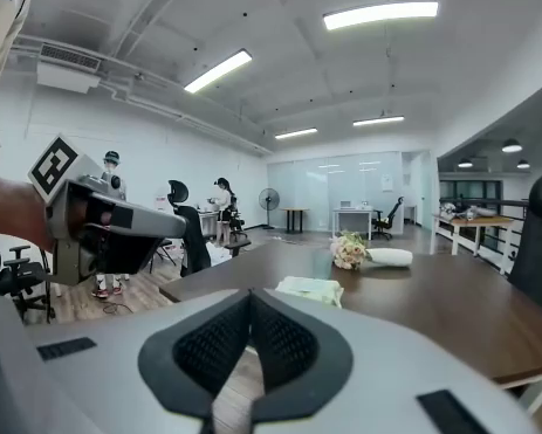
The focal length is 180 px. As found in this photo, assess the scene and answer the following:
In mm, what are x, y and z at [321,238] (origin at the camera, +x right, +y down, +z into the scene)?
(1343, 567, 4657)

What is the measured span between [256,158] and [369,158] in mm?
3750

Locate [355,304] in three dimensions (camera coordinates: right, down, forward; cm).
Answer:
(25.0, 25.9, 47.7)

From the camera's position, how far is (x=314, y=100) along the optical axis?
13.913ft

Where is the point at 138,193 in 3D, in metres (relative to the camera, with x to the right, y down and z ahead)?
(-2.502, -0.414, 2.780)

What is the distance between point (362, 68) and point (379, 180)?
305.1cm

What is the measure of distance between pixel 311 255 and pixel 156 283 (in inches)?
82.56

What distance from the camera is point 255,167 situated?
6.098 m

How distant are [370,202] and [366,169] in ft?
3.308

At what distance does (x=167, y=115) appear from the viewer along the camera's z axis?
9.324ft

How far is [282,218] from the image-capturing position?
20.413 ft

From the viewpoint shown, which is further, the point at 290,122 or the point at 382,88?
the point at 290,122

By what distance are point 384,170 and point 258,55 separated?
14.550 ft

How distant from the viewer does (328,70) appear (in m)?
3.010

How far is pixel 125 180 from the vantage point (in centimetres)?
254.8

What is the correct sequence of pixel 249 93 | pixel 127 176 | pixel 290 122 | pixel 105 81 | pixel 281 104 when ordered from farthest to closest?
pixel 290 122 > pixel 281 104 > pixel 249 93 > pixel 127 176 > pixel 105 81

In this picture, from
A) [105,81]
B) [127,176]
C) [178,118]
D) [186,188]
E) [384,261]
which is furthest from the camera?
[178,118]

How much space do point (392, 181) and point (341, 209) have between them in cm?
182.5

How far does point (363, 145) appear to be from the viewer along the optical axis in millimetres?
4837

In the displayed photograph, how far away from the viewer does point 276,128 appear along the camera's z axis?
18.869 feet

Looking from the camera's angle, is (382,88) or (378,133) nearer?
(382,88)

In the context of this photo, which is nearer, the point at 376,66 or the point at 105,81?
the point at 105,81

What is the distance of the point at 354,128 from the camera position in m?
4.906
